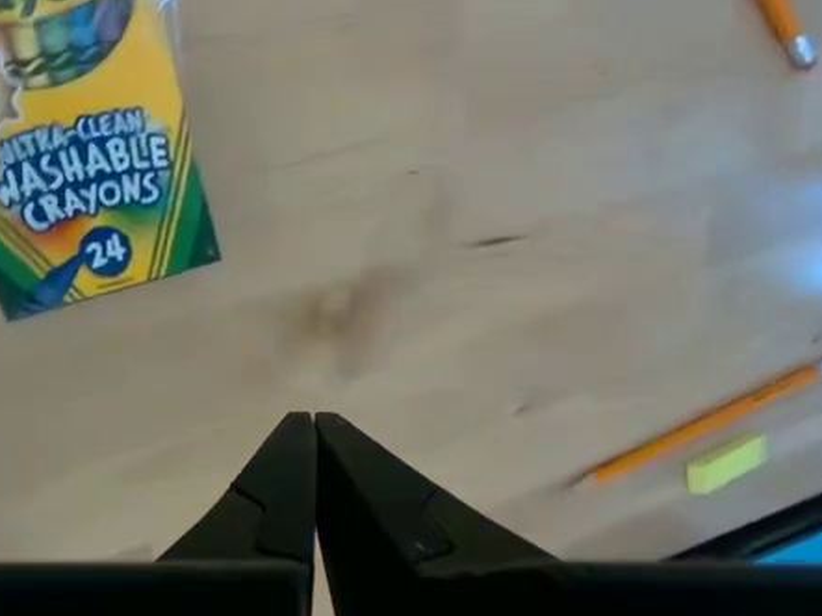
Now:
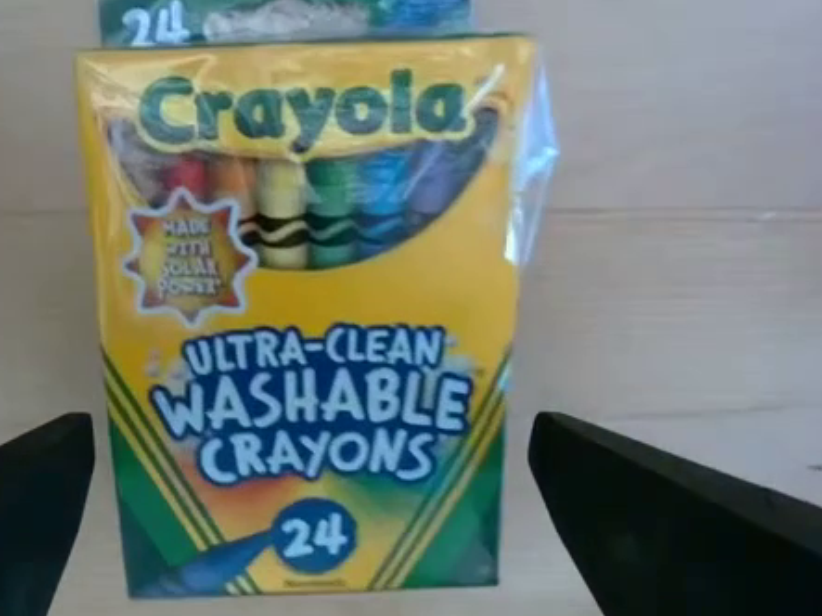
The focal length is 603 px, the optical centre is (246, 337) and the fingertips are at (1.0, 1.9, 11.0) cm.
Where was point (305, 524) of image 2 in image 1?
[98, 244]
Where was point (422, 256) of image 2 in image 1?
[116, 66]
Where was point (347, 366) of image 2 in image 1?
[93, 141]
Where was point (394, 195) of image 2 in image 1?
[88, 32]
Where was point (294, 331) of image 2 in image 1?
[56, 125]
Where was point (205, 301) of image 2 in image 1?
out of view
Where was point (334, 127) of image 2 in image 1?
out of view
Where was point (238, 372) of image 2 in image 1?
[30, 157]
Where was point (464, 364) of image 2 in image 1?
[158, 126]
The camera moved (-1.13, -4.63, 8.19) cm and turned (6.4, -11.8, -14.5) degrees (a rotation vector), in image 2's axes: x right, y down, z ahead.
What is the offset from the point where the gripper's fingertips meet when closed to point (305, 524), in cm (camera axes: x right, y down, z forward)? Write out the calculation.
Match in image 1: (98, 244)
Lens distortion: small
With the camera's turn undone = (98, 244) rotated by (-6.4, 11.8, 14.5) degrees = (243, 296)
Disparity in y = 296 - 524 = -228 px
Pixels from centre = 296 - 337 = -41 px
Depth = (focal length * move down - pixels from centre * move ahead) / disparity = (603 * (-4.63) - (-41) * 8.19) / (-228) = (-2791.89 - (-335.79)) / (-228) = -2456.1 / (-228) = 10.8 cm
Right of the camera = (x - centre x) * depth / focal length = (305 - 246) * 10.8 / 603 = 1.1 cm
Down from the camera = (y - centre y) * depth / focal length = (524 - 337) * 10.8 / 603 = 3.3 cm
Offset = (right, down, depth) - fingertips = (1.1, 3.3, 10.8) - (1.0, 1.9, 11.0) = (0.1, 1.4, -0.2) cm
Would the fingertips close on that exact spot? maybe
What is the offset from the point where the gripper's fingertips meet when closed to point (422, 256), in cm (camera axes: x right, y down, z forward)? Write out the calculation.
Match in image 1: (116, 66)
Lens distortion: small
With the camera's turn undone = (116, 66) rotated by (-6.4, 11.8, 14.5) degrees = (303, 138)
Disparity in x = 303 - 422 = -119 px
Pixels from centre = 303 - 246 = 57 px
Depth = (focal length * move right - pixels from centre * move ahead) / disparity = (603 * (-1.13) - 57 * 8.19) / (-119) = (-681.39 - 466.83) / (-119) = -1148.22 / (-119) = 9.6 cm
Right of the camera = (x - centre x) * depth / focal length = (422 - 246) * 9.6 / 603 = 2.8 cm
Down from the camera = (y - centre y) * depth / focal length = (256 - 337) * 9.6 / 603 = -1.3 cm
Offset = (right, down, depth) - fingertips = (2.8, -1.3, 9.6) - (1.0, 1.9, 11.0) = (1.8, -3.2, -1.4) cm
Would the fingertips close on that exact spot? no
